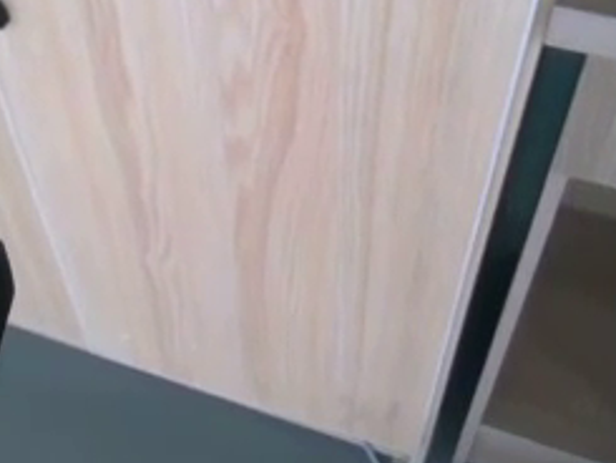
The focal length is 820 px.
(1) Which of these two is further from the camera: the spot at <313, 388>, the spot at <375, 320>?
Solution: The spot at <313, 388>
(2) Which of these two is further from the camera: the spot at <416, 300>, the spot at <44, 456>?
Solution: The spot at <44, 456>
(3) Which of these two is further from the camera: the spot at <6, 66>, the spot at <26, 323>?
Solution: The spot at <26, 323>
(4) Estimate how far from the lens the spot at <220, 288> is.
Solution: 854 millimetres
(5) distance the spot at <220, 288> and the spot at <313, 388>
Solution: 178 millimetres
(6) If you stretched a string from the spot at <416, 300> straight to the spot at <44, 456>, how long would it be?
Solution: 573 millimetres
